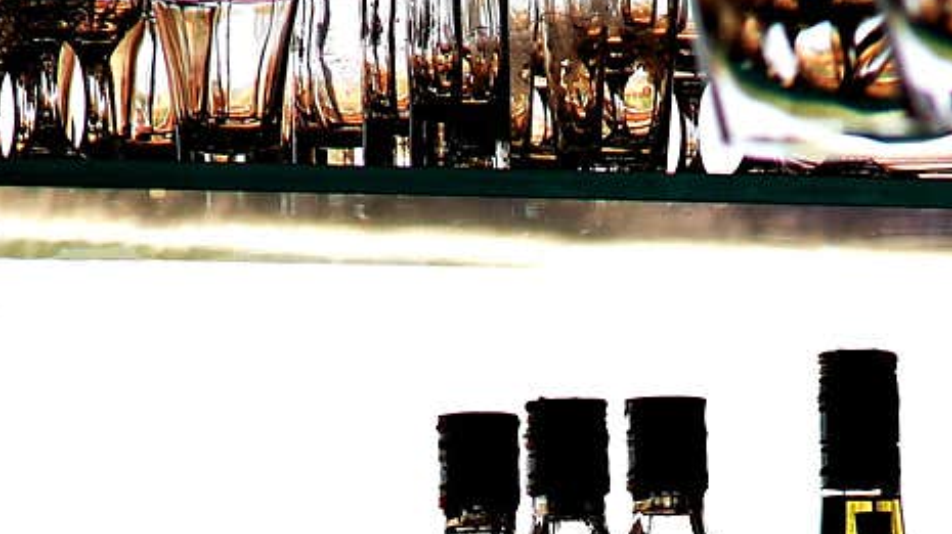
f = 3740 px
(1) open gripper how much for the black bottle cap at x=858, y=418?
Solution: 0.03 metres
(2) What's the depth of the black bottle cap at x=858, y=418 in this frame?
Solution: 1.35 metres
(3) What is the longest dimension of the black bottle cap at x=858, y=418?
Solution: 0.05 metres
